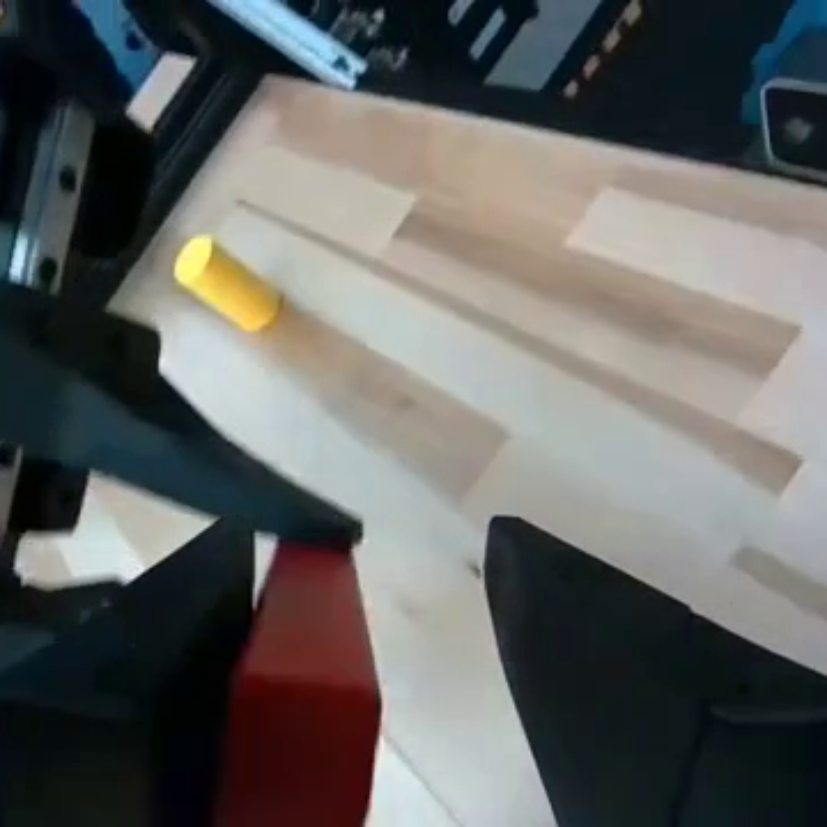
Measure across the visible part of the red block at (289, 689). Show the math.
True span ≈ 1.3 cm
Edges: (235, 682), (381, 701)
Apparent span = sqrt((381 - 235)^2 + (701 - 682)^2) = 147 px
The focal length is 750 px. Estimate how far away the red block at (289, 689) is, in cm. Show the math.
Distance from the camera = focal length * true span / apparent span = 750 * 1.3 / 147 = 6.6 cm
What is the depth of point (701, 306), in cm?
29.2
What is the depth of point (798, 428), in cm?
25.4
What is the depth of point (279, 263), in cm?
47.3
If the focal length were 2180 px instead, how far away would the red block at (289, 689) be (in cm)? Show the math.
Distance from the camera = focal length * true span / apparent span = 2180 * 1.3 / 147 = 19.3 cm
